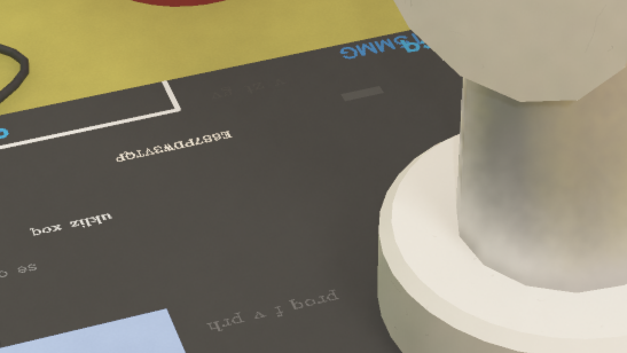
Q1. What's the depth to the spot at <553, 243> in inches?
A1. 22.0 inches.

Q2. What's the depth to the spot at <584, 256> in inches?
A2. 22.0 inches.

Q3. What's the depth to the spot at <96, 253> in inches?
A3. 25.1 inches.

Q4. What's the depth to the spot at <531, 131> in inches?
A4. 21.1 inches.

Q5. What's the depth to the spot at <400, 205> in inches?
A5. 23.6 inches.

